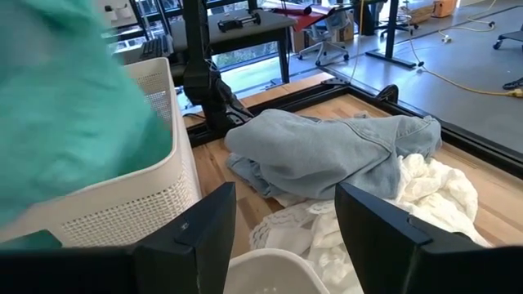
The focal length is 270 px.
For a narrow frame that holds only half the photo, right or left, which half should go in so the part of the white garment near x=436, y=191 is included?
right
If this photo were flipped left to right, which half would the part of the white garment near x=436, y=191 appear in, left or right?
left
